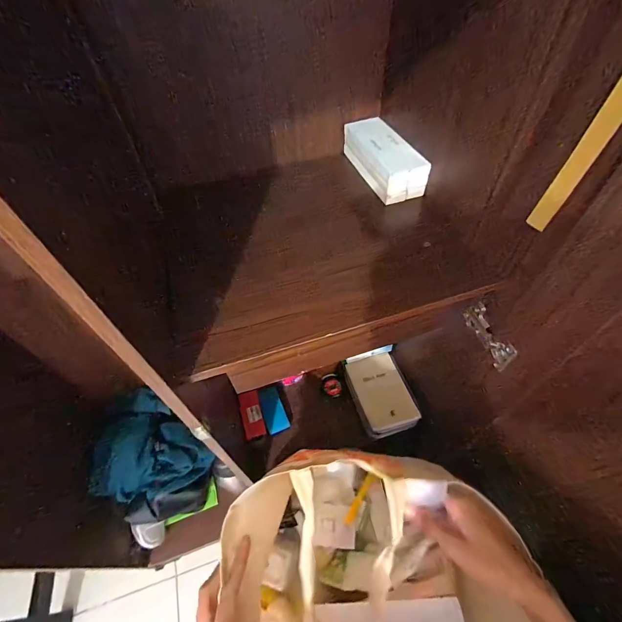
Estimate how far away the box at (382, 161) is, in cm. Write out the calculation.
Edges: (354, 121), (418, 197)
Actual size ≈ 15.3 cm
Size in the image = √((418 - 354)² + (197 - 121)²) = 99 px
Focal length ≈ 320 px
Distance from the camera = focal length · actual size / size in the image = 320 · 15.3 / 99 = 49.5 cm
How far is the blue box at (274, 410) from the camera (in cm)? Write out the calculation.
Edges: (265, 387), (280, 433)
Actual size ≈ 10.9 cm
Size in the image = √((280 - 265)² + (433 - 387)²) = 48 px
Distance from the camera = focal length · actual size / size in the image = 320 · 10.9 / 48 = 72.7 cm
